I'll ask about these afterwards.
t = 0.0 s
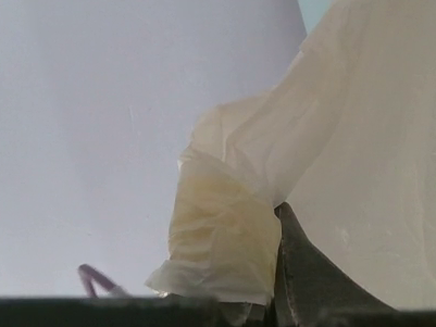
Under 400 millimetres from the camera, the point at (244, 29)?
No.
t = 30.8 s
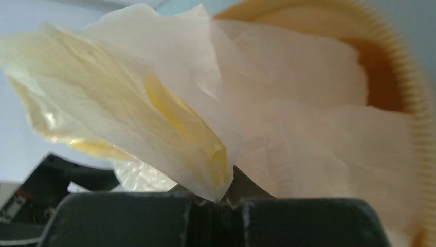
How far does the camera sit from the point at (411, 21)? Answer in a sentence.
The camera is 297 millimetres from the point at (411, 21).
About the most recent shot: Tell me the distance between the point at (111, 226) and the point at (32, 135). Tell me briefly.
Roughly 885 millimetres in a straight line.
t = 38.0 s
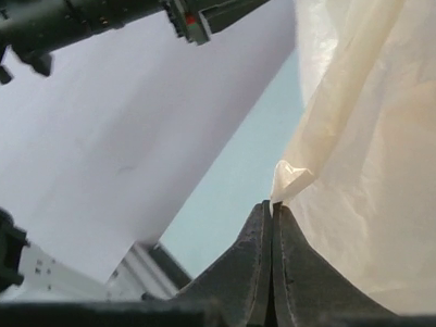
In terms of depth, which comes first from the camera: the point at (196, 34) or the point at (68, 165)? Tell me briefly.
The point at (196, 34), by the look of it.
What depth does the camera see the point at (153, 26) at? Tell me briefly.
871 millimetres.
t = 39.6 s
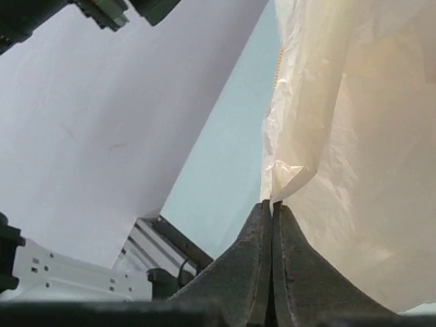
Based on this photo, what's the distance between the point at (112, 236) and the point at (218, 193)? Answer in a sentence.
They're about 270 millimetres apart.
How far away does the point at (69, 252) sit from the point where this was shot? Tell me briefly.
Close to 943 millimetres.
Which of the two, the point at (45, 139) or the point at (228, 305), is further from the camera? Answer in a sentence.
It would be the point at (45, 139).
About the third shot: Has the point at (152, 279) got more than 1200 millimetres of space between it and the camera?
No.
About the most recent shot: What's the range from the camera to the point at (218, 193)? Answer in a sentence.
It's 846 millimetres away.
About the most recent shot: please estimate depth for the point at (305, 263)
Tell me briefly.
Roughly 93 millimetres.
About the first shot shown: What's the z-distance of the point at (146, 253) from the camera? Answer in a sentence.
I'd say 826 millimetres.
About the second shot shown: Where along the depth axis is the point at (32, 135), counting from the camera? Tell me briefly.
697 millimetres.
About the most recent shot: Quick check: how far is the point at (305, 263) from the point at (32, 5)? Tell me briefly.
Somewhere around 222 millimetres.
